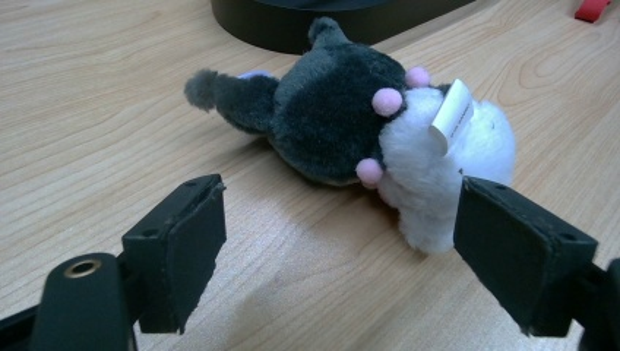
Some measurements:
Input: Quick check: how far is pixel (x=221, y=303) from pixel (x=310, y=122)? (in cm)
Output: 7.5 centimetres.
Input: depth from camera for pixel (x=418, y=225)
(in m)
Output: 0.120 metres.
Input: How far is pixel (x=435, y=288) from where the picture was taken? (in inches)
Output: 4.8 inches.
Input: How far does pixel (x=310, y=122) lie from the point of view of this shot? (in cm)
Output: 12.4 centimetres.
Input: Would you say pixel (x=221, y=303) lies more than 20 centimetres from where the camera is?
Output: Nope.
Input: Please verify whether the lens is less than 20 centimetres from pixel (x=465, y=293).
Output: Yep.
